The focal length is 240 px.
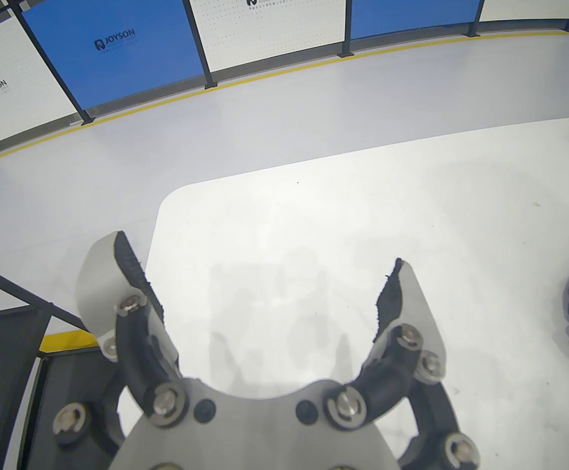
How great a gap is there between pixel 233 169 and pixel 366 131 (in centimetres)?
105.3

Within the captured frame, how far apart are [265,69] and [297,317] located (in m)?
3.467

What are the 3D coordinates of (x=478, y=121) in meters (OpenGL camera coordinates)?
(1.391, 0.808, -1.778)

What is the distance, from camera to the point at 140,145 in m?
2.256

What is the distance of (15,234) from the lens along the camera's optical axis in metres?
1.543

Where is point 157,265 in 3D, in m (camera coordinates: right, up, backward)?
(-0.176, -0.042, -0.308)

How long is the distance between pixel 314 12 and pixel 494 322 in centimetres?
338.4

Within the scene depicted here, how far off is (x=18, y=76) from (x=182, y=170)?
271.4cm

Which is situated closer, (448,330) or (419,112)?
(448,330)

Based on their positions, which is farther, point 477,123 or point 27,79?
point 27,79

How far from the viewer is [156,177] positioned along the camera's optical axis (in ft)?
6.049

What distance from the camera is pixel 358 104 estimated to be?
2185mm

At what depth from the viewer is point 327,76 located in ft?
8.812

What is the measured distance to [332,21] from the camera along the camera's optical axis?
2.626m

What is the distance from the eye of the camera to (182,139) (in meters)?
2.221

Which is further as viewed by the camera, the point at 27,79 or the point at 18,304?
the point at 27,79

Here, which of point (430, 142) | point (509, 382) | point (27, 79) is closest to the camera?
point (509, 382)

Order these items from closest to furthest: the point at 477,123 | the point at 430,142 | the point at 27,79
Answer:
1. the point at 430,142
2. the point at 477,123
3. the point at 27,79

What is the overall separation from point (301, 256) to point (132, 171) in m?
2.212

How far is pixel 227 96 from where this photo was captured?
2.734 meters

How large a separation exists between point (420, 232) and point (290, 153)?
5.351ft

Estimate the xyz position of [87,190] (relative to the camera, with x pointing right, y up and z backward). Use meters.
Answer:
(-1.686, 0.389, -1.831)

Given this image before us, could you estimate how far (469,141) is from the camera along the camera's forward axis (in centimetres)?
42.8
